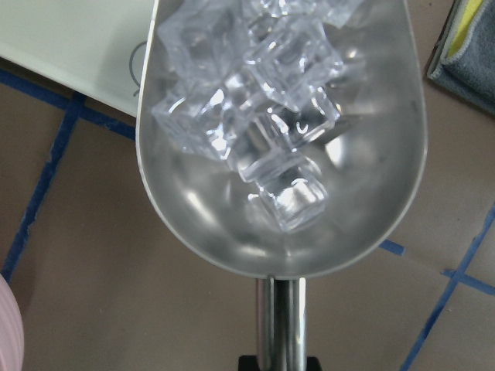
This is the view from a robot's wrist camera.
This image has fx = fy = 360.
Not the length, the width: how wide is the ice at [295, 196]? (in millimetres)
about 22 millimeters
